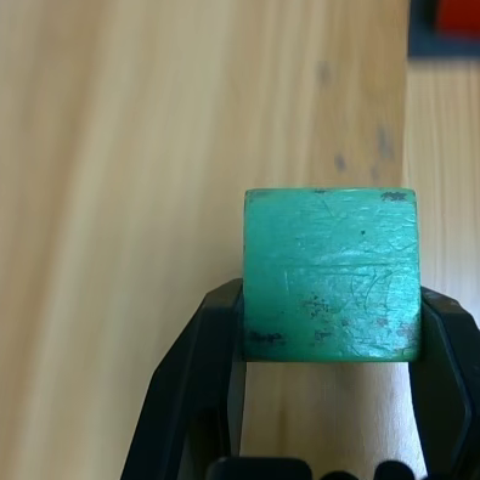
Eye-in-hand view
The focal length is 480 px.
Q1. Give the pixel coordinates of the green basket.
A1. I can't answer that: there isn't a green basket in the photo.

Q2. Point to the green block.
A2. (328, 276)

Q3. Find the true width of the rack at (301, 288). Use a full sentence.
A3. I don't see any rack in this image.

